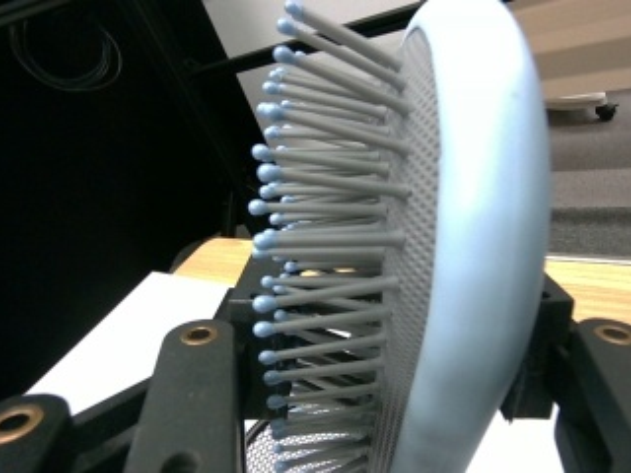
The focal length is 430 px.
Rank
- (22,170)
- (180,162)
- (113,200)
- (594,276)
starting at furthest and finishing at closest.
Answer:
(180,162), (113,200), (22,170), (594,276)

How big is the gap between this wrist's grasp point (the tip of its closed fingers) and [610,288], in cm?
29.6

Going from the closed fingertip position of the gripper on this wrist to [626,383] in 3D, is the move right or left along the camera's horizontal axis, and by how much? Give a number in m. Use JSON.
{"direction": "right", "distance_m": 0.028}

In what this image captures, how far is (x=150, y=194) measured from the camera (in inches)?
57.27

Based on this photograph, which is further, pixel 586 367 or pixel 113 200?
pixel 113 200

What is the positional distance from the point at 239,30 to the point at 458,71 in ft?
4.74

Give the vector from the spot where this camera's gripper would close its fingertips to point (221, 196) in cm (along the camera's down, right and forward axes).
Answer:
(-15.3, -35.2, 146.7)

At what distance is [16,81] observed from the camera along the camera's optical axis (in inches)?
46.44

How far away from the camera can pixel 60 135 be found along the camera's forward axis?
1260mm

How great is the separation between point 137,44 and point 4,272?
77.3 cm

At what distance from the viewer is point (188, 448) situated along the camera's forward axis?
2.03 inches

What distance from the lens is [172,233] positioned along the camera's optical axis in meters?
1.52

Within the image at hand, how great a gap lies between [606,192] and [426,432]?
146.8cm

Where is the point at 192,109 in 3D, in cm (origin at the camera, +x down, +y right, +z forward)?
(-40.7, -39.1, 139.4)

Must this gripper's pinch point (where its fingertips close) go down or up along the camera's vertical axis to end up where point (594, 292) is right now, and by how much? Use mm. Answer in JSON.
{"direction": "down", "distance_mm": 37}

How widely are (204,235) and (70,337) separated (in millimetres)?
530

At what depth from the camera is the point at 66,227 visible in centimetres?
128.8

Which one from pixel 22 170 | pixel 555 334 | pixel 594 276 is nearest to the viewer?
pixel 555 334

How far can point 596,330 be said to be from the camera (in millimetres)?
71

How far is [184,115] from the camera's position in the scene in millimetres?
1428

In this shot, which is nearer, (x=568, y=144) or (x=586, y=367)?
(x=586, y=367)

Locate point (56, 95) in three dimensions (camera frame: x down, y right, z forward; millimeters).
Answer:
(-397, -727, 1245)

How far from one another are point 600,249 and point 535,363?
1.24 m

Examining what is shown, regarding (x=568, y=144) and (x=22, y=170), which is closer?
(x=22, y=170)

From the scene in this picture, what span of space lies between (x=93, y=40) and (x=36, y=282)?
0.73 metres

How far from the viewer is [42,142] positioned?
123.0 cm

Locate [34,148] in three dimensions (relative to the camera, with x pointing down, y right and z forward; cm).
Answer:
(-24.1, -76.9, 121.9)
